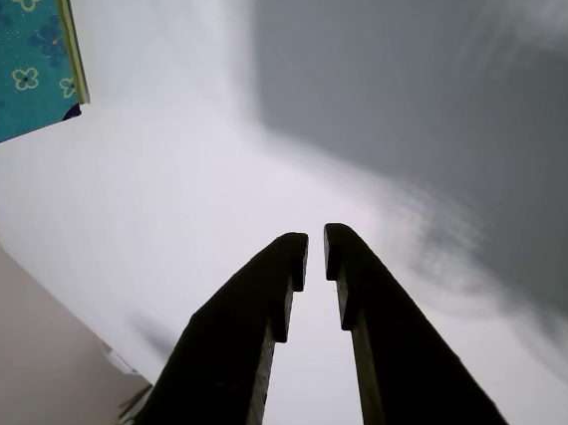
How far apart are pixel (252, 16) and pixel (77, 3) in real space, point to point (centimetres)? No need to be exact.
11 cm
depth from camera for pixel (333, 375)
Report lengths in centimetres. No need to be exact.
23 cm
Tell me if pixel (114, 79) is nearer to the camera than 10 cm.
nope
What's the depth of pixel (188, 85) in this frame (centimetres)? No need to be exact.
19 cm
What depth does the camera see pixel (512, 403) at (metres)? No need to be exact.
0.17 m
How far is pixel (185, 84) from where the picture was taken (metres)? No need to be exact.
0.19 m
